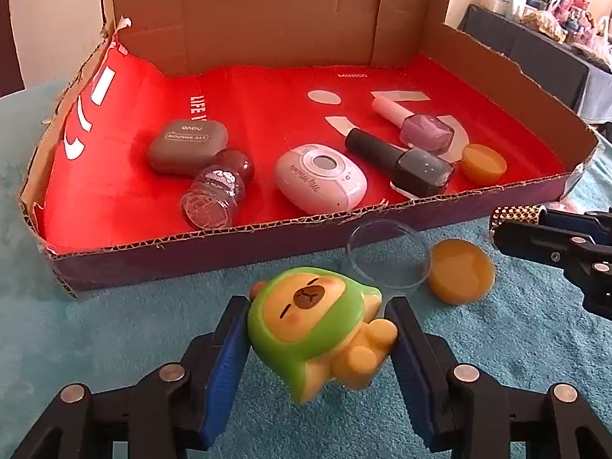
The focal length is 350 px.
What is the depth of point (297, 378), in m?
0.092
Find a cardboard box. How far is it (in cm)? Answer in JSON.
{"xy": [202, 12], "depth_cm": 28.4}
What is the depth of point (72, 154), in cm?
16.4
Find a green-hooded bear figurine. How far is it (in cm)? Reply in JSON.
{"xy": [314, 331], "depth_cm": 9.5}
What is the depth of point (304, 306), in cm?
10.0
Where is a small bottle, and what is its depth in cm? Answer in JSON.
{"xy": [421, 131], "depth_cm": 25.1}
